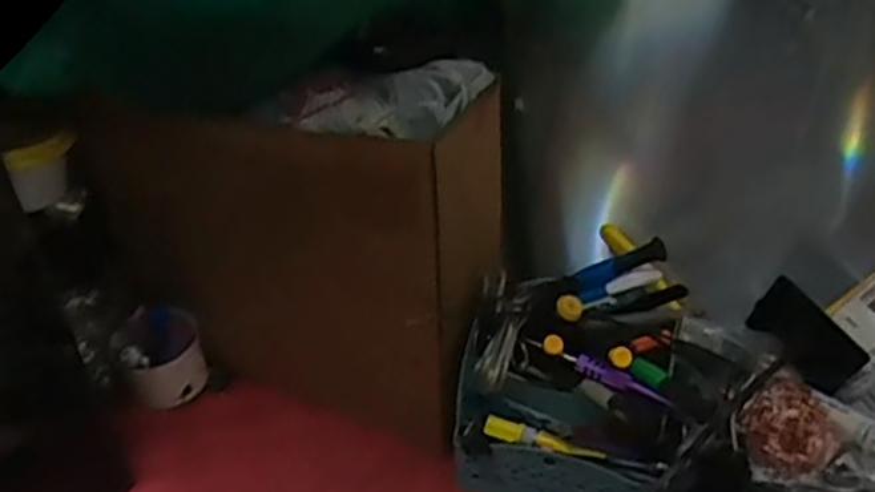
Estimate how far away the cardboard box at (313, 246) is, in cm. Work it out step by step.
Edges: (75, 151), (501, 151)
True span ~ 30.8 cm
Apparent span = 501 - 75 = 426 px
Focal length ~ 850 px
Distance = focal length * true span / apparent span = 850 * 30.8 / 426 = 61.5 cm
